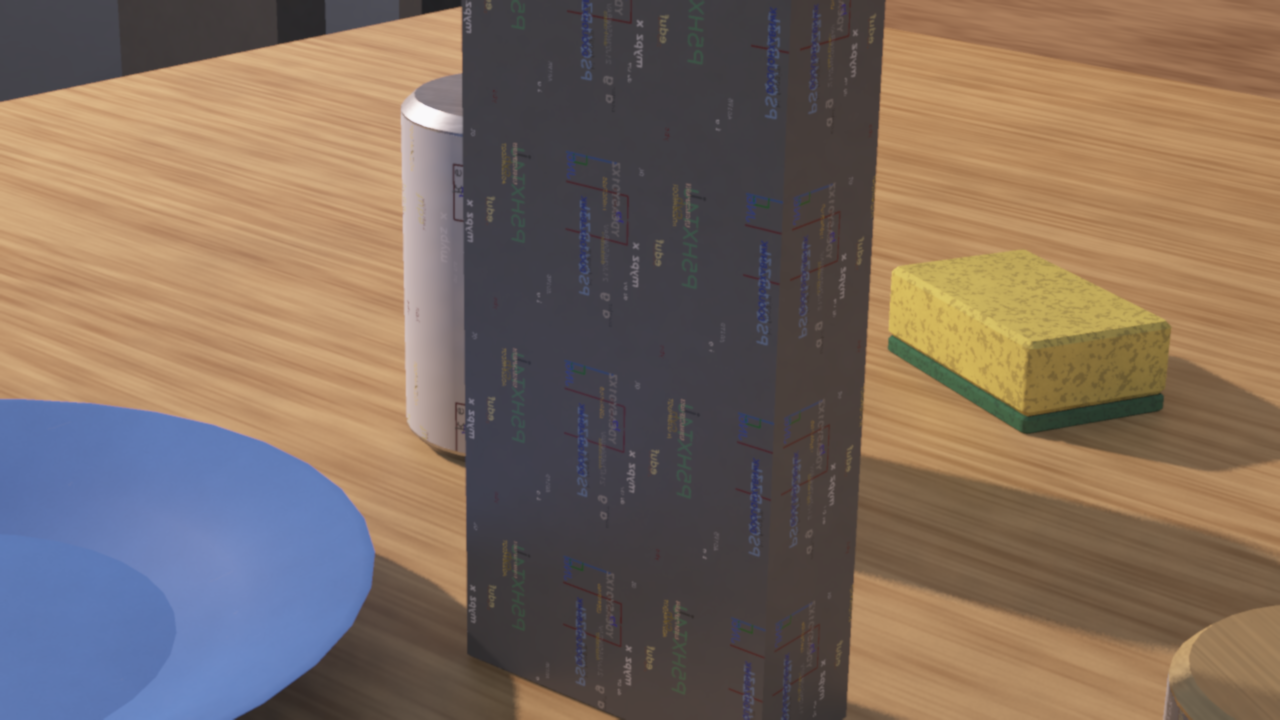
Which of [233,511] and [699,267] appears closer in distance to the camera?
[699,267]

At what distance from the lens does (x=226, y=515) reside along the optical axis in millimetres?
645

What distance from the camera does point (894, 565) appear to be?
0.655 meters

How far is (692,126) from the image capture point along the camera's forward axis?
506 mm

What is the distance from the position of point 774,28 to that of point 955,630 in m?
0.202

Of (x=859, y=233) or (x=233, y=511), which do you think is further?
(x=233, y=511)

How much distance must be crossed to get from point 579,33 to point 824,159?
63mm

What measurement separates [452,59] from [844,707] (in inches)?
28.44

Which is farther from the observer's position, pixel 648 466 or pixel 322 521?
pixel 322 521

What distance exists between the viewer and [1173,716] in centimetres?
52.2

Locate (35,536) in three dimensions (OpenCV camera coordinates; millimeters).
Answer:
(-170, 50, 653)

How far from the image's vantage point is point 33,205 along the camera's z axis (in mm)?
969

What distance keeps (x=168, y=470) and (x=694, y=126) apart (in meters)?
0.234

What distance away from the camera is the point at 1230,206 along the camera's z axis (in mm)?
999

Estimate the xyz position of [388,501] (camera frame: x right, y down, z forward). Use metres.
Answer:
(-0.075, 0.042, 0.691)

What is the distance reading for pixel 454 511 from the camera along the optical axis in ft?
2.247

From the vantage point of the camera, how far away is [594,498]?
1.821 ft
